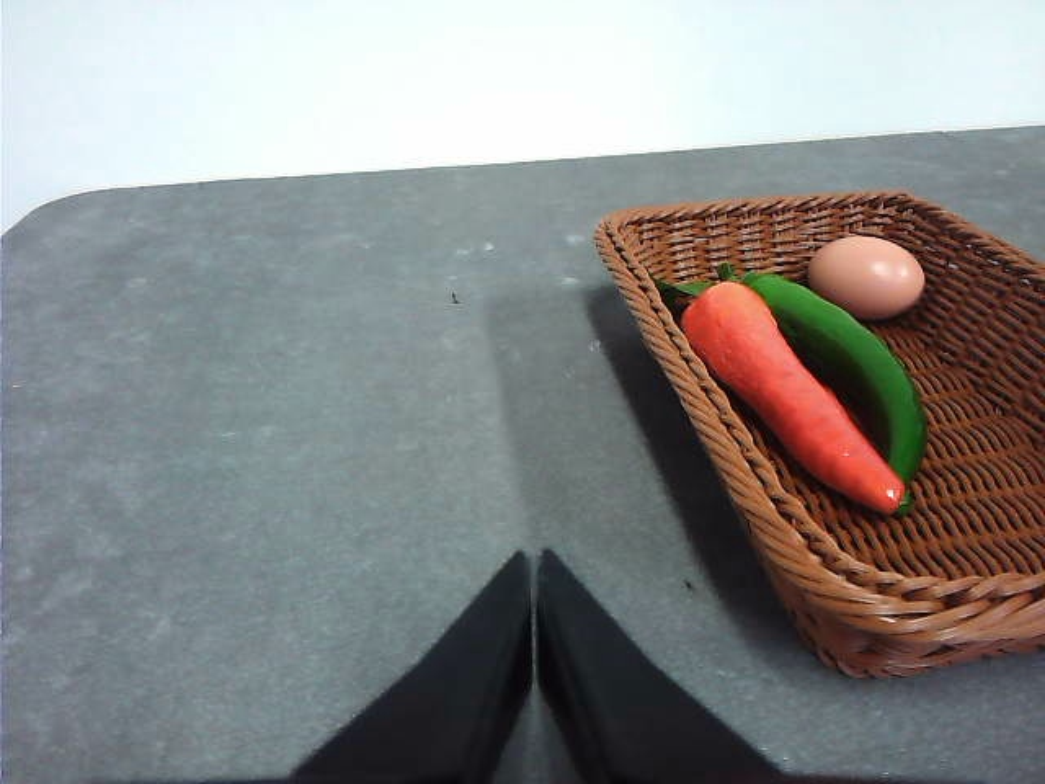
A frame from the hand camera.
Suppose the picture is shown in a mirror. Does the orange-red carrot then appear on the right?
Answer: no
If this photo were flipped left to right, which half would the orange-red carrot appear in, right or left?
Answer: left
